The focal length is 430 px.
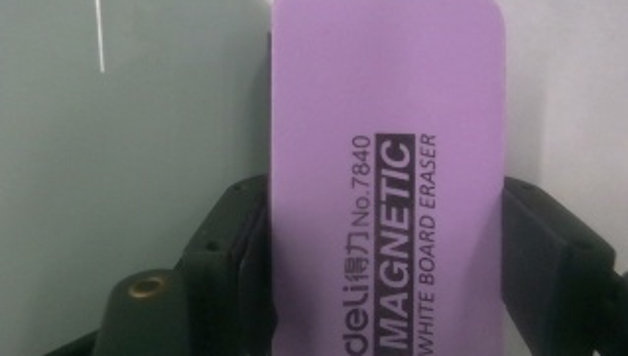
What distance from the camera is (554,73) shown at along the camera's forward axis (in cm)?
14.8

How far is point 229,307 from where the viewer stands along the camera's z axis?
0.213ft

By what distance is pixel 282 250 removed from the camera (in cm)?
7.6

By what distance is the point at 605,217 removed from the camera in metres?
0.125

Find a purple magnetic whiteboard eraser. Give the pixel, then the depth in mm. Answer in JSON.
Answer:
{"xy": [384, 201], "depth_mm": 76}

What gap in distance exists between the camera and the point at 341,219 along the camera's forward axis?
76 millimetres

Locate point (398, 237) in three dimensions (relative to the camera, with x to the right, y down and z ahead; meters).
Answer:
(0.015, 0.011, 0.076)

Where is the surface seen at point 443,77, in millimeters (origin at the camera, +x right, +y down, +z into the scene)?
(24, -19, 79)

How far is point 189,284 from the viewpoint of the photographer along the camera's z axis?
0.220ft

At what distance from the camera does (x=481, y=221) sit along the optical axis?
0.256 feet

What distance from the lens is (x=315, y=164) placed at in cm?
7.6

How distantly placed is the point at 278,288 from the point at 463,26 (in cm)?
6.0

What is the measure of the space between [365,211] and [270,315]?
0.082ft

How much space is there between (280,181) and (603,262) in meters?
0.052

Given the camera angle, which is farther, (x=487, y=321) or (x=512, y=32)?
(x=512, y=32)

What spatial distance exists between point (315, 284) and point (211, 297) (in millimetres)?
19

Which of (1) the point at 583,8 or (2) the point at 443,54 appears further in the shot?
(1) the point at 583,8

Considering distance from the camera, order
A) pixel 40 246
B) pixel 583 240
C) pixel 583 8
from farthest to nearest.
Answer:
pixel 583 8 → pixel 40 246 → pixel 583 240
